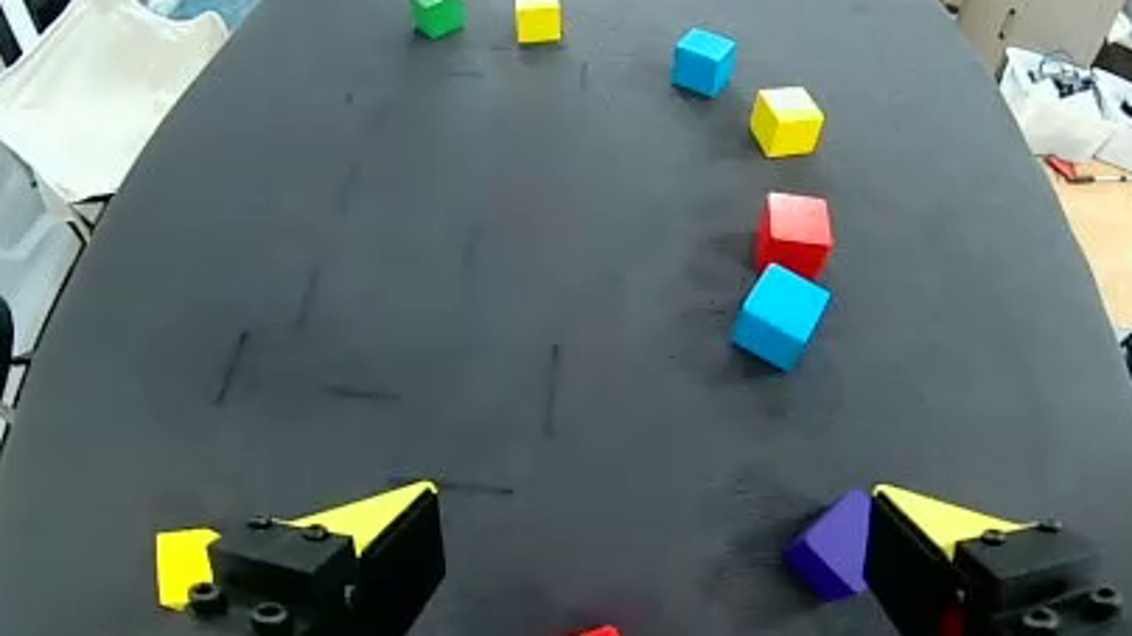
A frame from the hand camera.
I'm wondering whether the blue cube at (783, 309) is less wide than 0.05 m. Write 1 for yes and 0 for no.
1
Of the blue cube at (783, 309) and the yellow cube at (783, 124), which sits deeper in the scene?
The yellow cube is the more distant one.
